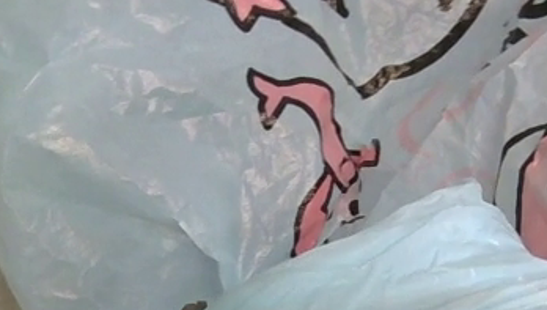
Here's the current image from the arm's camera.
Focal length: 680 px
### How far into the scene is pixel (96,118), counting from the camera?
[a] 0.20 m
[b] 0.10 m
[a] 0.20 m

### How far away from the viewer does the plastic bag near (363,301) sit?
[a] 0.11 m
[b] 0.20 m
[a] 0.11 m

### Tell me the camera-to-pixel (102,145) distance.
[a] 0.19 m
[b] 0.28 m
[a] 0.19 m

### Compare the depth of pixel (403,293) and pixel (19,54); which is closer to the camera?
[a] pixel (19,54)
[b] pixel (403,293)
[b] pixel (403,293)

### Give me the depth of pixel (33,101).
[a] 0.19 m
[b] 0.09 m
[a] 0.19 m

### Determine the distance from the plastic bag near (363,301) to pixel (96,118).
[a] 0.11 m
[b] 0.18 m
[a] 0.11 m

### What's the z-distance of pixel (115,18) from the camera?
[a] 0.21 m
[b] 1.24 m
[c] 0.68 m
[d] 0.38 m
[a] 0.21 m

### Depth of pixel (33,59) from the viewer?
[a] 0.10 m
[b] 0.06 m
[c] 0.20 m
[c] 0.20 m

